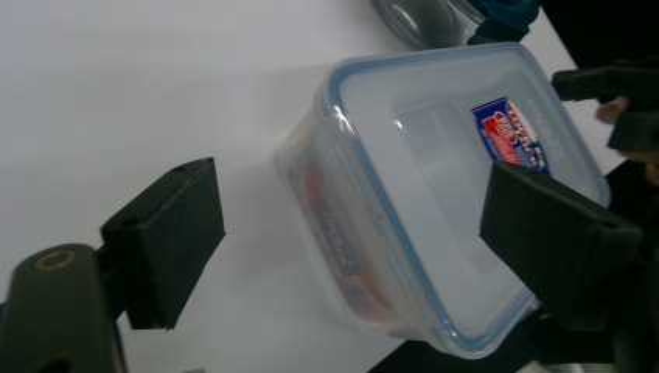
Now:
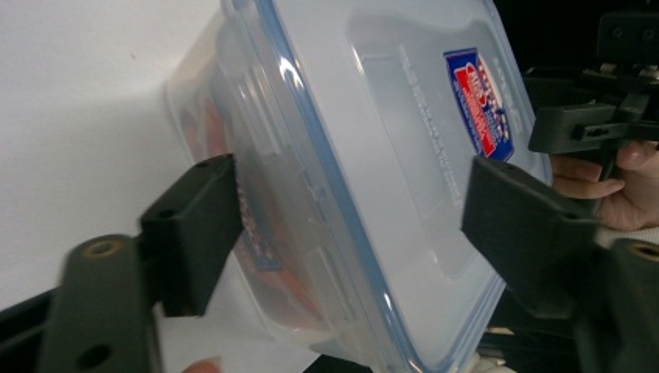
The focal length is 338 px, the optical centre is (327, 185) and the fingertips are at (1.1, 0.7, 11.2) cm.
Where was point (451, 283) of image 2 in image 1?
[482, 276]
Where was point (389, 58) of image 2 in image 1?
[424, 124]
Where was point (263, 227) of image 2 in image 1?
[347, 244]
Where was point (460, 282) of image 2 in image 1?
[492, 277]
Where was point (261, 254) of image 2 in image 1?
[346, 263]
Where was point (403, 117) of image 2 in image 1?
[436, 163]
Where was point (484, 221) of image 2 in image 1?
[506, 228]
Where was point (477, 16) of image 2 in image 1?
[510, 68]
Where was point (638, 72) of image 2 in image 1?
out of view
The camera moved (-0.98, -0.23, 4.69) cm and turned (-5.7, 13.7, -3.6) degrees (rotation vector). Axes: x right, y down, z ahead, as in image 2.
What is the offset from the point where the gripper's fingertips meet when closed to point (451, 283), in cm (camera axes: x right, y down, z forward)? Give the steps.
Match in image 1: (482, 276)
Lens distortion: small
Without the rotation = (482, 276) rotated by (5.7, -13.7, 3.6) degrees = (386, 242)
Parallax in x = 386 - 451 = -65 px
Pixels from centre = 386 - 327 = 59 px
Depth = (focal length * move right - pixels from centre * move ahead) / parallax = (338 * (-0.98) - 59 * 4.69) / (-65) = (-331.24 - 276.71) / (-65) = -607.95 / (-65) = 9.4 cm
Right of the camera = (x - centre x) * depth / focal length = (451 - 327) * 9.4 / 338 = 3.4 cm
Down from the camera = (y - centre y) * depth / focal length = (283 - 185) * 9.4 / 338 = 2.7 cm
Offset = (right, down, depth) - fingertips = (3.4, 2.7, 9.4) - (1.1, 0.7, 11.2) = (2.3, 2.0, -1.8) cm
Would closing now pinch that exact spot? maybe
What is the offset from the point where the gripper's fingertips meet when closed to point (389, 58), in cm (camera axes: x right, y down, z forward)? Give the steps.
Match in image 1: (424, 124)
Lens distortion: small
Without the rotation = (424, 124) rotated by (5.7, -13.7, 3.6) degrees = (346, 95)
Parallax in x = 346 - 389 = -43 px
Pixels from centre = 346 - 327 = 19 px
Depth = (focal length * move right - pixels from centre * move ahead) / parallax = (338 * (-0.98) - 19 * 4.69) / (-43) = (-331.24 - 89.11) / (-43) = -420.35 / (-43) = 9.8 cm
Right of the camera = (x - centre x) * depth / focal length = (389 - 327) * 9.8 / 338 = 1.8 cm
Down from the camera = (y - centre y) * depth / focal length = (58 - 185) * 9.8 / 338 = -3.7 cm
Offset = (right, down, depth) - fingertips = (1.8, -3.7, 9.8) - (1.1, 0.7, 11.2) = (0.7, -4.4, -1.4) cm
Would closing now pinch that exact spot? no
